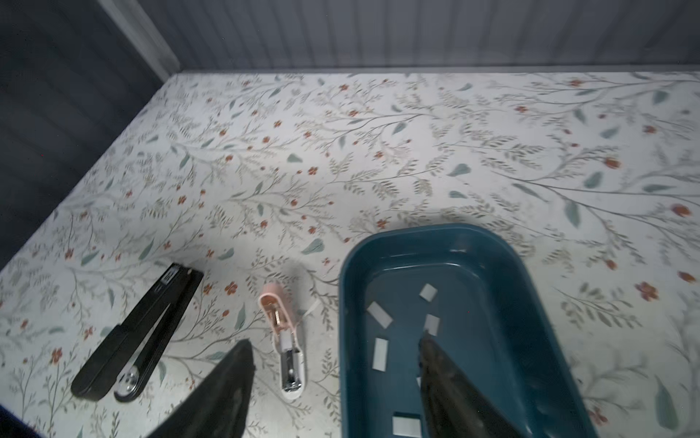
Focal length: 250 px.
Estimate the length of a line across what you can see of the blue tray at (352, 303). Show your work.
Actual size ≈ 16.6 cm
Edge pixels: (338, 331), (553, 331)
Size in the image = 553 − 338 = 215 px
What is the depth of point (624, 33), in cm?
36.7
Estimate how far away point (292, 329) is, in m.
0.265
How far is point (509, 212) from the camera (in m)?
0.302
